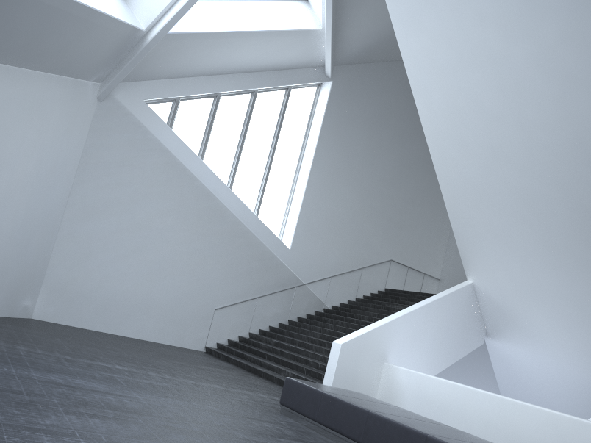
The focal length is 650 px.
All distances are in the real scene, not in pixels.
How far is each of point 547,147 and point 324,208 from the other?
35.7 feet

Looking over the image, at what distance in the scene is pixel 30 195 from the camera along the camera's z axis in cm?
1399

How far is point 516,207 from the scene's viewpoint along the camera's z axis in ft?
45.2

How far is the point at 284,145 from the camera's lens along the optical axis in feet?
70.4

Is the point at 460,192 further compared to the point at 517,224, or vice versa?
the point at 460,192

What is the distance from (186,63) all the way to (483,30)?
851 cm

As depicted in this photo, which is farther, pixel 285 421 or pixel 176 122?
pixel 176 122

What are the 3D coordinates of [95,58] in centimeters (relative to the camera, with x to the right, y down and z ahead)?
(-448, -365, 1453)

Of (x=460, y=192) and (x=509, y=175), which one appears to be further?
(x=460, y=192)

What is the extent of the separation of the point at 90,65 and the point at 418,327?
974cm

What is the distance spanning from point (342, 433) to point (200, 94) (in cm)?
1211

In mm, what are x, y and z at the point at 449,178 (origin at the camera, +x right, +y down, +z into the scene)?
(3648, -1009, 15538)

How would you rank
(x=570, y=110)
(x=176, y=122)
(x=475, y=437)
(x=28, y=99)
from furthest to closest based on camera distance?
(x=176, y=122) > (x=28, y=99) > (x=570, y=110) > (x=475, y=437)

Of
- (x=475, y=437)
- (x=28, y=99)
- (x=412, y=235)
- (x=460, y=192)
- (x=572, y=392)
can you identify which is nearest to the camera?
(x=475, y=437)

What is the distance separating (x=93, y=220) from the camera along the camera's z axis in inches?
644

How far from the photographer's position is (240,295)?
19755mm

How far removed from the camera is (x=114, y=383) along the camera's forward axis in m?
8.94

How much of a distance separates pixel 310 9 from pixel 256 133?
13.4 ft

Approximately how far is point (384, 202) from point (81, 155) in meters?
11.9

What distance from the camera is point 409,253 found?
25430 mm

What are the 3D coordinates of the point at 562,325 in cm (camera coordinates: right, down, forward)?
(610, 237, 1498)

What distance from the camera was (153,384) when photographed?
32.1 feet

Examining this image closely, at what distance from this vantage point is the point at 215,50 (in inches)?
680
